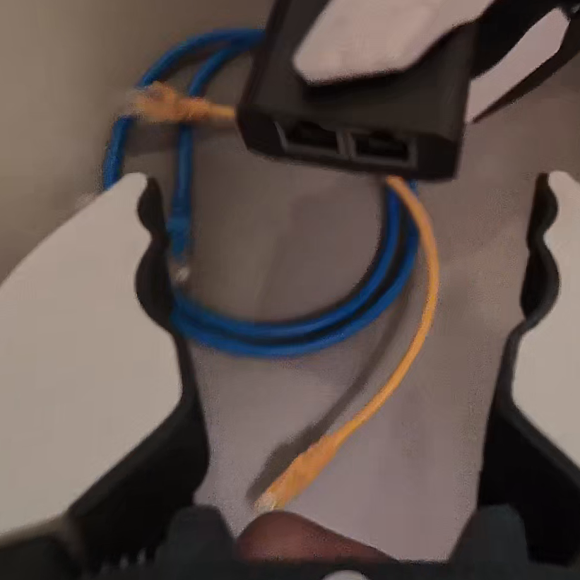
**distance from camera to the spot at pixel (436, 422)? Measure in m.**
0.287 m.

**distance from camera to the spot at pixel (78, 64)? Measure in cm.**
25.4 cm.

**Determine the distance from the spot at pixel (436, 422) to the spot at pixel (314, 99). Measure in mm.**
209 mm.

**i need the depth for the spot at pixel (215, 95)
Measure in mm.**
270 mm.

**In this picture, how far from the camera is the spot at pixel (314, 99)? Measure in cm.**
12.0 cm.

